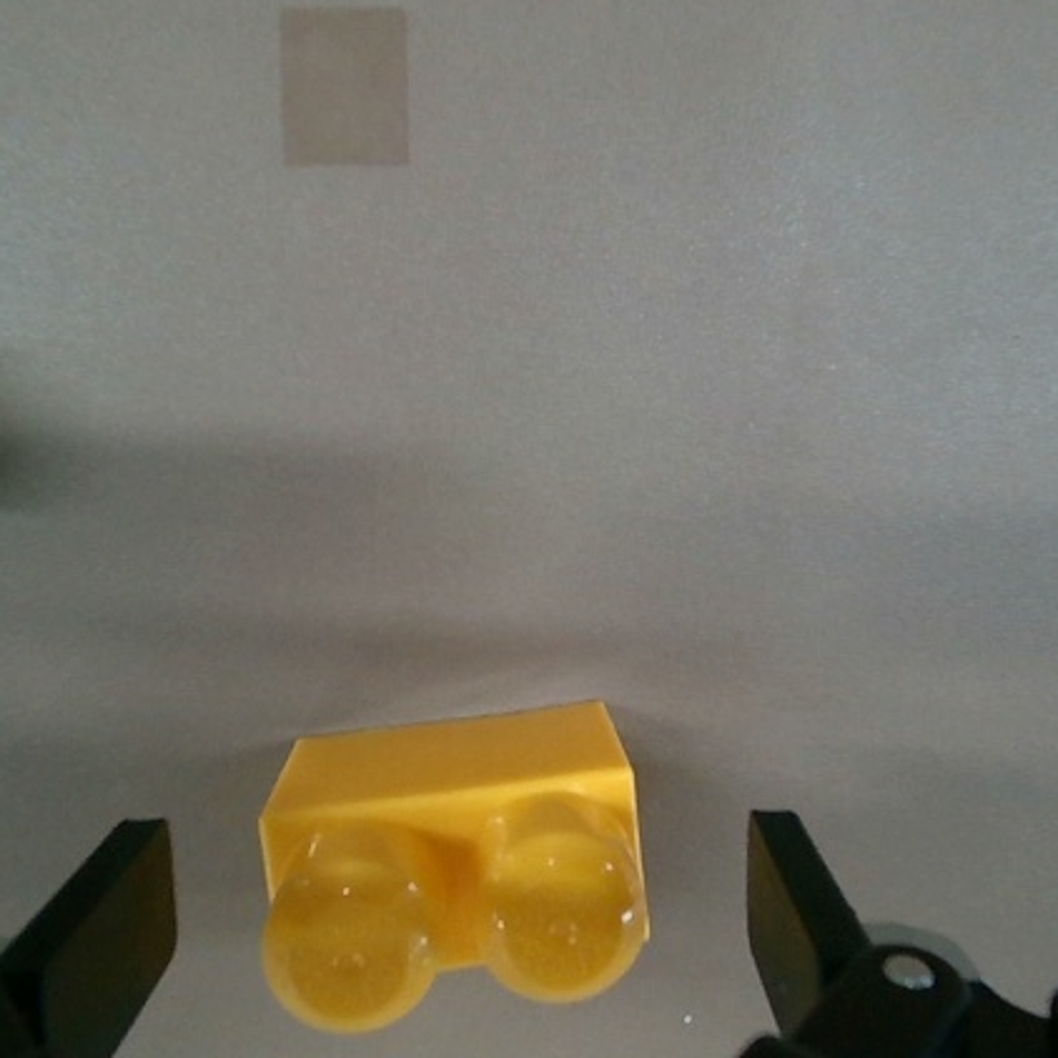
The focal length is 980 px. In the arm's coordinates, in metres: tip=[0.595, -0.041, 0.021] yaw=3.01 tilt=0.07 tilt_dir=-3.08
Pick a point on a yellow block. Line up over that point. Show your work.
Yellow block: at (457, 871)
Going straight down, the gripper lands at: (465, 834)
Gap right in the image ≈ 0.000 m
Gap up in the image ≈ -0.004 m
Image right, in the arm's axes = (cos(yaw), sin(yaw)) = (cos(3.01), sin(3.01)) = (-0.991, 0.131)
Image up, in the arm's axes = (-sin(yaw), cos(yaw)) = (-0.131, -0.991)
Move = gap right × image right + gap up × image up = 0.000 × (-0.991, 0.131) + (-0.004) × (-0.131, -0.991) = (0.001, 0.004) m
Goal = tip + move = (0.595, -0.041) + (0.001, 0.004) = (0.596, -0.037) m
Distance to move = √(0.001² + 0.004²) = 0.004 m
Lined up already (within 0.02 m)? 0.004 < 0.02, so yes
